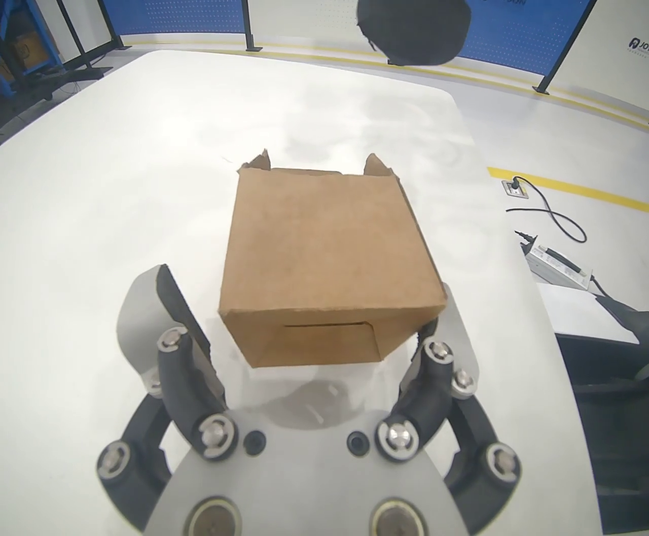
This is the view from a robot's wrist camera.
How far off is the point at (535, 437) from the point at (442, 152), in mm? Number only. 309
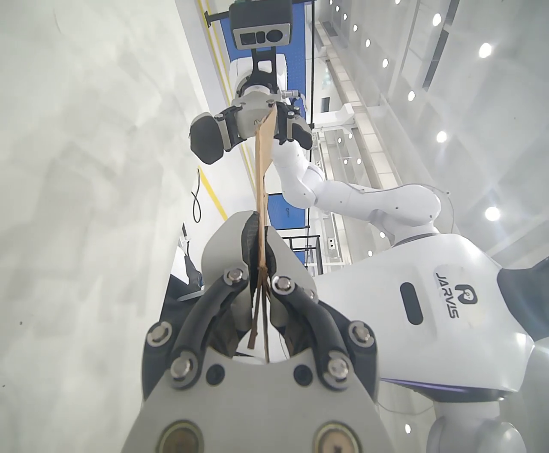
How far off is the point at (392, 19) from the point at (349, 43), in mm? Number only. 1522
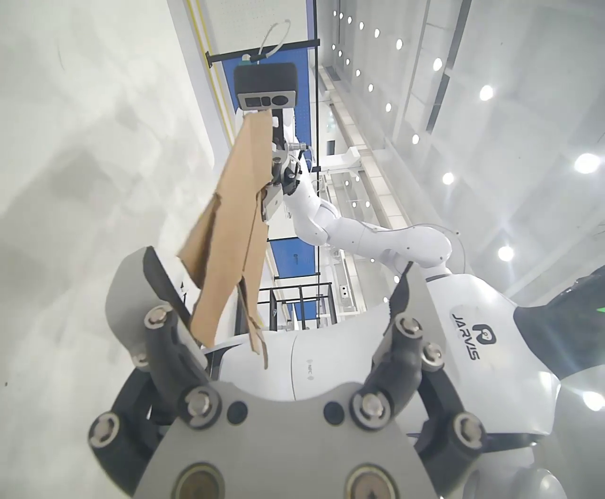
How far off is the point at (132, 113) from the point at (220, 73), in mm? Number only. 2862
